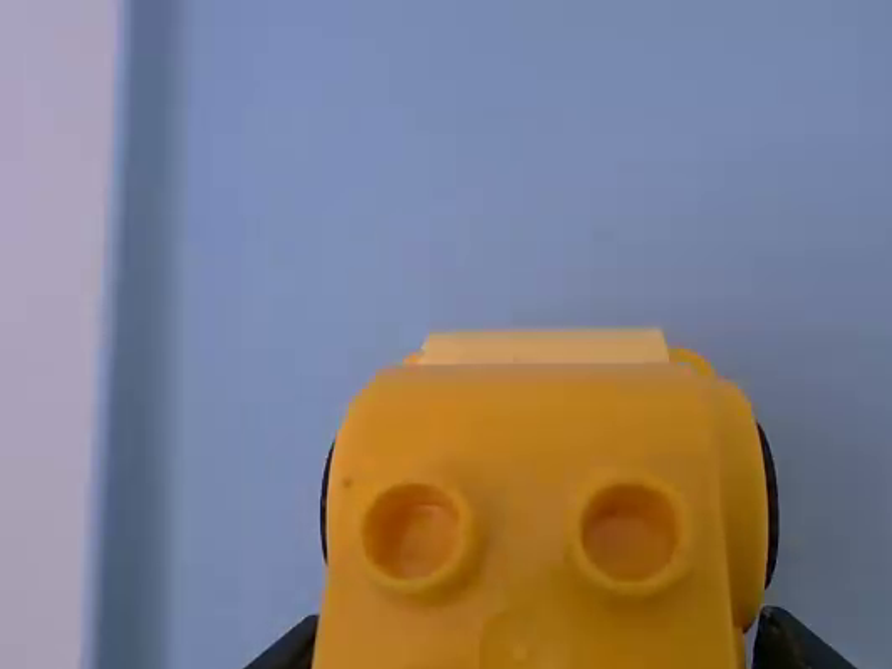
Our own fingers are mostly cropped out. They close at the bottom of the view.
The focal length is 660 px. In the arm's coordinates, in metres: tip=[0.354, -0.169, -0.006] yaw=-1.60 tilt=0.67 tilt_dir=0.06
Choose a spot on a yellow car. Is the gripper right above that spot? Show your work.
Yellow car: at (537, 503)
Going straight down, the gripper lands at: (543, 651)
Gap right in the image ≈ 0.003 m
Gap up in the image ≈ 0.018 m
Image right, in the arm's axes = (cos(yaw), sin(yaw)) = (cos(-1.60), sin(-1.60)) = (-0.029, -1.000)
Image up, in the arm's axes = (-sin(yaw), cos(yaw)) = (1.000, -0.029)
Move = gap right × image right + gap up × image up = 0.003 × (-0.029, -1.000) + 0.018 × (1.000, -0.029) = (0.018, -0.004) m
Target = tip + move = (0.354, -0.169) + (0.018, -0.004) = (0.372, -0.173) m
Length of the move = √(0.018² + (-0.004)²) = 0.018 m
Lined up (within 0.02 m)? 0.018 < 0.02, so yes
